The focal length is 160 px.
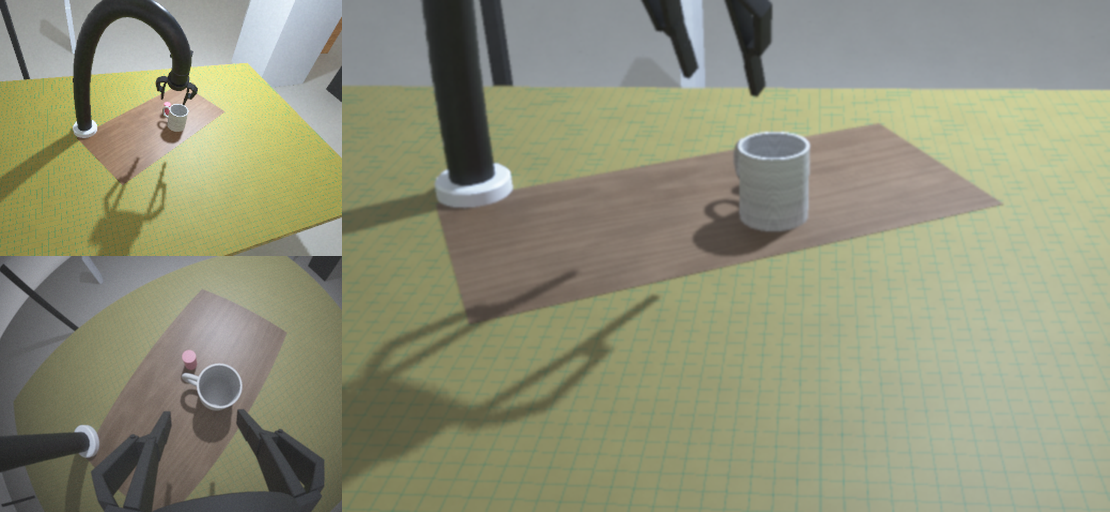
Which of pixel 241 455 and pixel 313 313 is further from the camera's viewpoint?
pixel 313 313

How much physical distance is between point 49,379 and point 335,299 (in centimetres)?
264.5

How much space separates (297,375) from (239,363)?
160mm

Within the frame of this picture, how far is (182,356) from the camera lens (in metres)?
0.319

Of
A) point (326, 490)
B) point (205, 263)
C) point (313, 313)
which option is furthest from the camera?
point (205, 263)

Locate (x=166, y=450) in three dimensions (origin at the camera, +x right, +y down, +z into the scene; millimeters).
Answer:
(-13, 151, 331)

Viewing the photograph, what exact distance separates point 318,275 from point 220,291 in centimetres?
218.3

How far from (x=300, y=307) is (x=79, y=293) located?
2.422 m

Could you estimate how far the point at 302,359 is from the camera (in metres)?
0.300

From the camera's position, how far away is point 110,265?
169.6cm

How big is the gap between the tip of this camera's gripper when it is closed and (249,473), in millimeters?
241

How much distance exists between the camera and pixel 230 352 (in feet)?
1.140

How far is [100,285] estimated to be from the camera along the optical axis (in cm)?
159.6

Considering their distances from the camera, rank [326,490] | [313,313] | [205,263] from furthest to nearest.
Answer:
1. [205,263]
2. [313,313]
3. [326,490]

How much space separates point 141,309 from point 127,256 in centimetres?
209.2

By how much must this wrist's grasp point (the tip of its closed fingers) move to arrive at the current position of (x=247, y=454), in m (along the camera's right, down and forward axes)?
(0.129, 0.120, 0.123)

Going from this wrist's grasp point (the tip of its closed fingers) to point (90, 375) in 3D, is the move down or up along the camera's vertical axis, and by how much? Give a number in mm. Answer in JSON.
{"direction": "up", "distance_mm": 62}

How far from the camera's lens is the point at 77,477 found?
0.368 m

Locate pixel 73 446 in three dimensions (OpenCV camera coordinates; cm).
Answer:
(-23.2, 14.2, 29.4)

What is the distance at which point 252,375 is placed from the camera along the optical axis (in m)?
0.324

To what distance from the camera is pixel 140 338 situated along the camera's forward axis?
0.410 meters

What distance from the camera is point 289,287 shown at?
1.146 ft

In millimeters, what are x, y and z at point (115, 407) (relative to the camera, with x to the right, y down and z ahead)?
(-143, 60, 381)

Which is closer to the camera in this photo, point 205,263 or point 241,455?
point 241,455

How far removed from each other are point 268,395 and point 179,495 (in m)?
0.314
